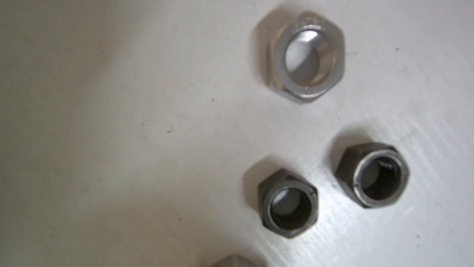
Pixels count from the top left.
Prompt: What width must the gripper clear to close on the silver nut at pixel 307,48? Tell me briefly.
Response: The real width of the silver nut at pixel 307,48 is roughly 2.4 centimeters.

